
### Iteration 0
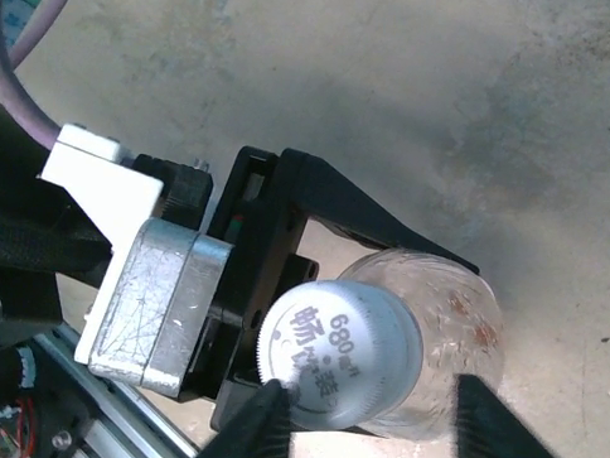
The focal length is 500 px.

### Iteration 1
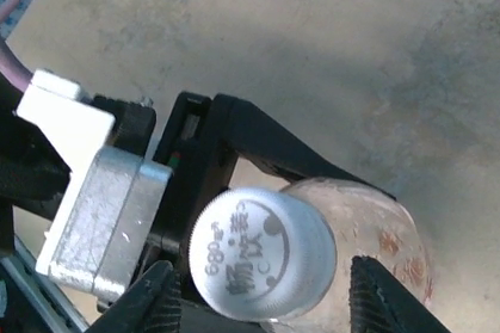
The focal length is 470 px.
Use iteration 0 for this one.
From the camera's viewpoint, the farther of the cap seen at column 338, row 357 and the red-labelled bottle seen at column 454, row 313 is the red-labelled bottle.
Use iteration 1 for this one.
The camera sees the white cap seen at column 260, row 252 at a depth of 10.5cm.
